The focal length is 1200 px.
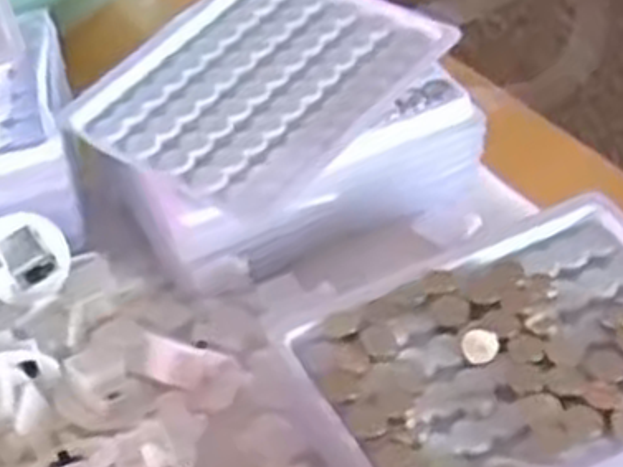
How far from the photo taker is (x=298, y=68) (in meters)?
0.47

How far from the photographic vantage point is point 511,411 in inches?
14.29

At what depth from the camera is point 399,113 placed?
0.46 m

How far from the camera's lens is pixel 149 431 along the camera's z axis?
0.39 m

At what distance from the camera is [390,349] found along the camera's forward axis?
38.2cm

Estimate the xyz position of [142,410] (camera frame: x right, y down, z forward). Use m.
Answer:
(-0.058, 0.060, 0.404)

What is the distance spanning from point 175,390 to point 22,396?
2.05 inches

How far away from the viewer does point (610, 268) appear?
40.8cm

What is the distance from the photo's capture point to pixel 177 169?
0.43m

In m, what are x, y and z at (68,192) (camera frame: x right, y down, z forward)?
(-0.088, -0.015, 0.430)

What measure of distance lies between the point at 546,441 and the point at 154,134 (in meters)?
0.18

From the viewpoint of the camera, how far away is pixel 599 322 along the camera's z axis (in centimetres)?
39.0

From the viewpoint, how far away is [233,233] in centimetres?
41.1

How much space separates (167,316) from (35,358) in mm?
63

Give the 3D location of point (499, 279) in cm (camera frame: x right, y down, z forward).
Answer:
(6.1, 1.6, 40.1)

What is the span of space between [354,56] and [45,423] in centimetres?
18.4

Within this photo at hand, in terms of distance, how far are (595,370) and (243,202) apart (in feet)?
0.42

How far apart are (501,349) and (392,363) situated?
3.4cm
